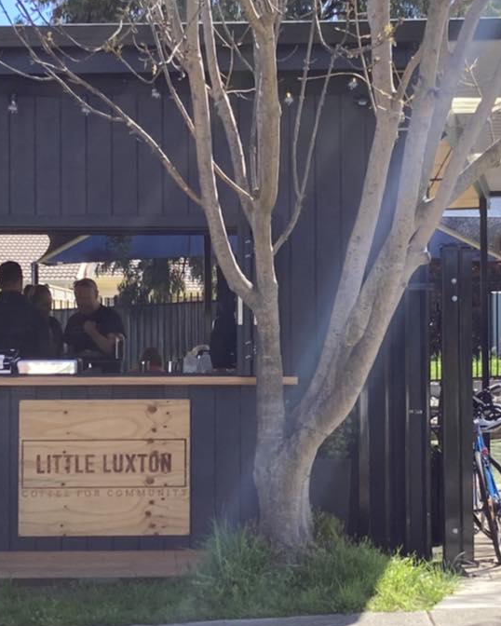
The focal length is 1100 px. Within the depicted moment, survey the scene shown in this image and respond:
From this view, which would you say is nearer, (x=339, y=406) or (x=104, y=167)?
(x=339, y=406)

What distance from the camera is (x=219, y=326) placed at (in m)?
8.23

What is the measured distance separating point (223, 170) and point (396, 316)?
1.66 metres

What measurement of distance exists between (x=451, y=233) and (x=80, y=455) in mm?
6439

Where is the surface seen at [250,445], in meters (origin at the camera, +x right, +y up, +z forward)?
(0.00, -0.95, 7.83)

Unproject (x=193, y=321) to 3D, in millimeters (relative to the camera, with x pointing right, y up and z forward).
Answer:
(-471, -74, 9093)

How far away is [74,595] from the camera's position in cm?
690

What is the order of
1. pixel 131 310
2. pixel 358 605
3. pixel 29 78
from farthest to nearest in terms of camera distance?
1. pixel 131 310
2. pixel 29 78
3. pixel 358 605

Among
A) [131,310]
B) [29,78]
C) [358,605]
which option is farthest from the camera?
[131,310]

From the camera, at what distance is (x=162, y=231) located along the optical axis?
821 cm

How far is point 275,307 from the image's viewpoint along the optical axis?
6.94 meters

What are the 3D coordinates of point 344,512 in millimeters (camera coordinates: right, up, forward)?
(661, -1412, 7728)

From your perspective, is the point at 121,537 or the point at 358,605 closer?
the point at 358,605

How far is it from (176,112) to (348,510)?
3.12 metres

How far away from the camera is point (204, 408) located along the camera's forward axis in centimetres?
785

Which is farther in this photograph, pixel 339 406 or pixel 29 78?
pixel 29 78

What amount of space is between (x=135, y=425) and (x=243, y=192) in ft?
6.52

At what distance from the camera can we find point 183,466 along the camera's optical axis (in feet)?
25.7

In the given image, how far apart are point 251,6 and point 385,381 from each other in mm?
2741

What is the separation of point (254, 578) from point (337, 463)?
1326mm

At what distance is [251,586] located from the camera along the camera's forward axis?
21.7ft

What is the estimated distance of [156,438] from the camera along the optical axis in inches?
308

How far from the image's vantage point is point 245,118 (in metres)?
8.14
